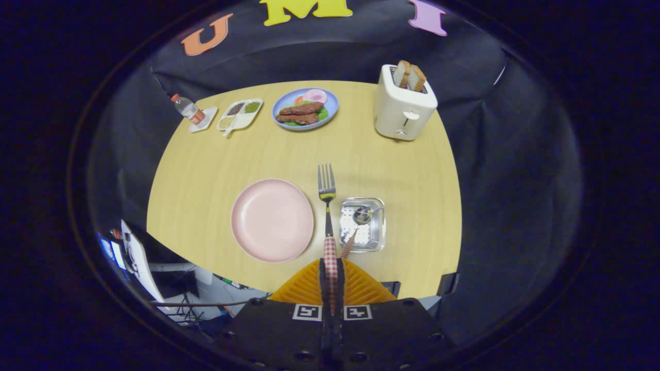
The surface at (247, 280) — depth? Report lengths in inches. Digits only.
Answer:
11.8
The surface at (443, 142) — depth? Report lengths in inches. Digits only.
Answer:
16.8
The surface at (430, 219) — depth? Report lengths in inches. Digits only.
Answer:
13.6
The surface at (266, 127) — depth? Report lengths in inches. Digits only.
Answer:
17.6
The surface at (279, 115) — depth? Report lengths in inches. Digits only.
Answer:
16.8
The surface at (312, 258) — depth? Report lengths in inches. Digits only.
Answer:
12.8
